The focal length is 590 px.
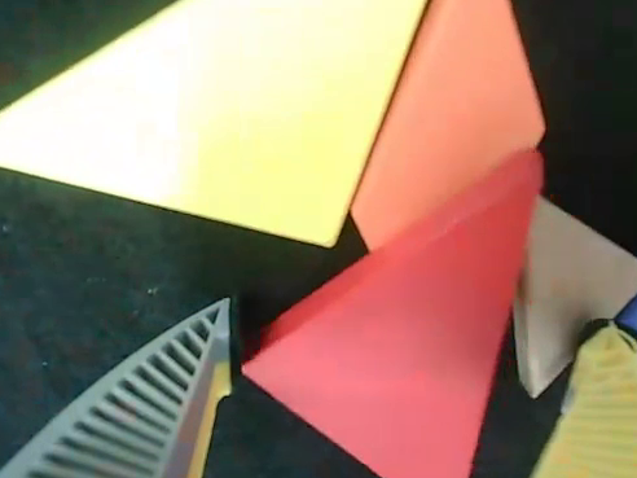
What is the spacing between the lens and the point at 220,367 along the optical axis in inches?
4.19

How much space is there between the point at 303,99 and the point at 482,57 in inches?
1.18

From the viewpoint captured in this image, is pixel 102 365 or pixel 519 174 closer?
pixel 519 174

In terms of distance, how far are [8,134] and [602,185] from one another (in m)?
0.11

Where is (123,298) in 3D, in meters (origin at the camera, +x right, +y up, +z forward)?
(-0.039, -0.012, 0.117)

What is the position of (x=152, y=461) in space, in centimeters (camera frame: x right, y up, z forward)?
(-2.3, -3.1, 8.2)

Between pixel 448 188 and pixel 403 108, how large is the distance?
1.7 cm

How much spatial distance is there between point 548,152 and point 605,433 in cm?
4.9

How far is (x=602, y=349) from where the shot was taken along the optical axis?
11.2 cm

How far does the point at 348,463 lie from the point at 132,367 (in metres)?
0.07

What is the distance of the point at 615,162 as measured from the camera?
0.11 metres

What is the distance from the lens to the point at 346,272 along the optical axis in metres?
0.12

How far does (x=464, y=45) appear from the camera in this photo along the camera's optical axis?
0.323 feet

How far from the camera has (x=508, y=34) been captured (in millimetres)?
98

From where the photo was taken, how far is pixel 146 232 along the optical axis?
0.11 m

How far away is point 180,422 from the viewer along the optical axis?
0.292ft

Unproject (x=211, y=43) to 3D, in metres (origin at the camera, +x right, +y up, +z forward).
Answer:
(-0.018, 0.032, 0.096)

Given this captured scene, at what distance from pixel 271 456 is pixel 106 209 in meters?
0.07

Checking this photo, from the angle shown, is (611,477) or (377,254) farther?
(377,254)

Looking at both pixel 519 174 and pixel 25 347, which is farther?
pixel 25 347

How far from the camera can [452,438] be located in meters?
0.12
